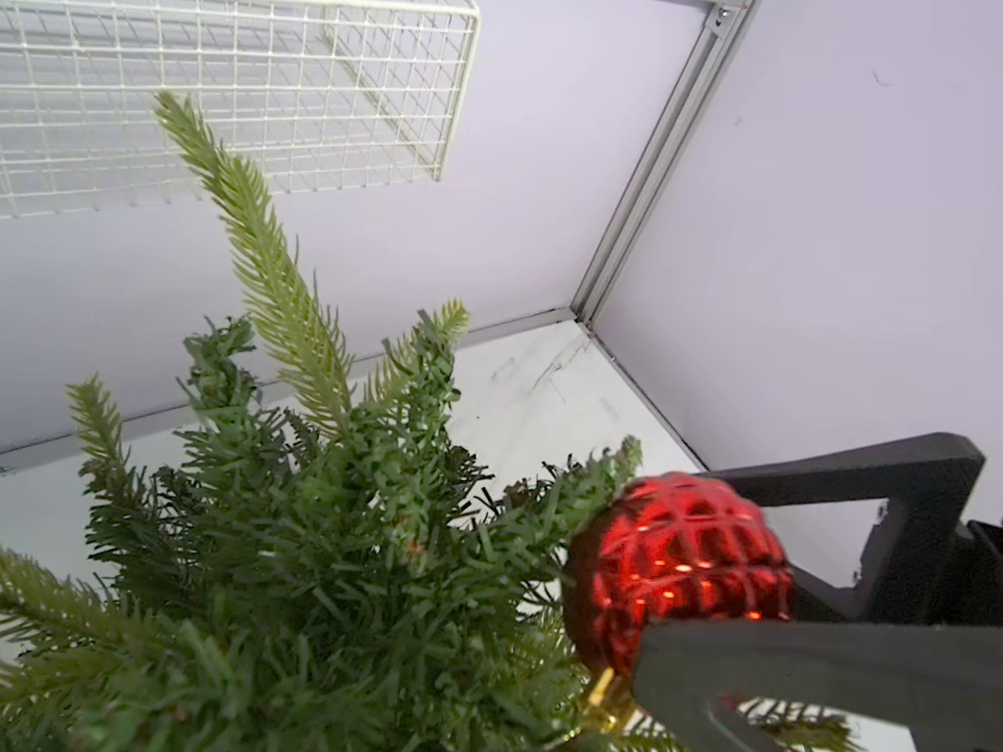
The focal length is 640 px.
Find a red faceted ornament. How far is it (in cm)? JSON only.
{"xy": [680, 553], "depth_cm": 13.7}
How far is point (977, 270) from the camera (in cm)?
55.7
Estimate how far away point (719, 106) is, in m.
0.693
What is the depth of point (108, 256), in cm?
44.7
